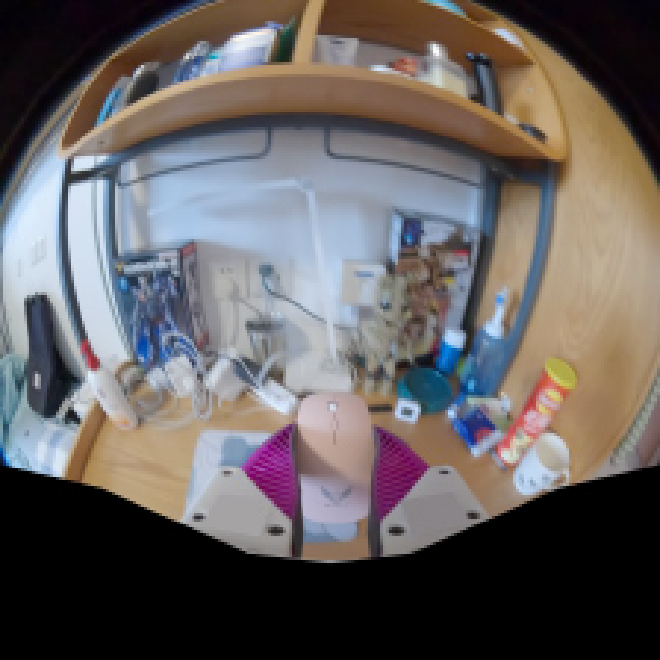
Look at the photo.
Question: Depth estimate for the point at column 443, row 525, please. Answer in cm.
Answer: 6.0

